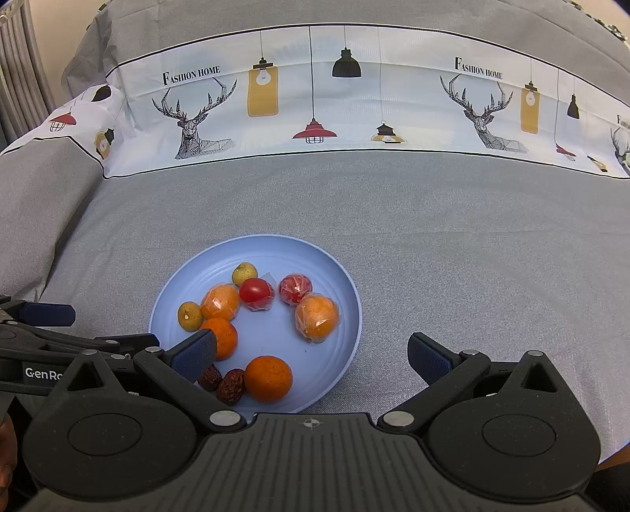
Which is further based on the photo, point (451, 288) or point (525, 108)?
point (525, 108)

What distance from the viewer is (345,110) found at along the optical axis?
53.2 cm

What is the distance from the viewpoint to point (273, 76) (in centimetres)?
50.6

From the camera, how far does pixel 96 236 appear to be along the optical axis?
0.380m

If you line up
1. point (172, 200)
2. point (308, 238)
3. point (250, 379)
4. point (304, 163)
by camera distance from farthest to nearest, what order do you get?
point (304, 163) → point (172, 200) → point (308, 238) → point (250, 379)

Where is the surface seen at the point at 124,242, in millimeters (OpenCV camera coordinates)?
(-275, -33, 368)

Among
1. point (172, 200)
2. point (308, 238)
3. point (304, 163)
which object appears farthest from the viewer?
point (304, 163)

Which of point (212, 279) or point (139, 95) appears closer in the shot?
point (212, 279)

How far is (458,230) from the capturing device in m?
0.347

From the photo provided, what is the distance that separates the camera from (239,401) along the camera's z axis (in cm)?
22.2

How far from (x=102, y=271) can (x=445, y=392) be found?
1.375 feet

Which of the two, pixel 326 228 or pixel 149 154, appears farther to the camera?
pixel 149 154

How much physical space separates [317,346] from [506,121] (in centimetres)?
66.5

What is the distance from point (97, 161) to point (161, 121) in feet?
0.584

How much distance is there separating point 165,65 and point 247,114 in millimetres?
230

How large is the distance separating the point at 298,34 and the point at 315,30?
0.036m

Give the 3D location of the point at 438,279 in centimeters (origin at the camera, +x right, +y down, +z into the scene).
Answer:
(13.7, 1.6, 29.9)

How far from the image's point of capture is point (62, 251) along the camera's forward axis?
14.25 inches

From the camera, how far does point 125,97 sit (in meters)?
0.496

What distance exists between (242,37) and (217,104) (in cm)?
15.8

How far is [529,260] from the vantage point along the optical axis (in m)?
0.306

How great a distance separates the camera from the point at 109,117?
1.532 ft

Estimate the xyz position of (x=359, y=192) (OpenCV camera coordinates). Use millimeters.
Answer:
(68, -103, 407)
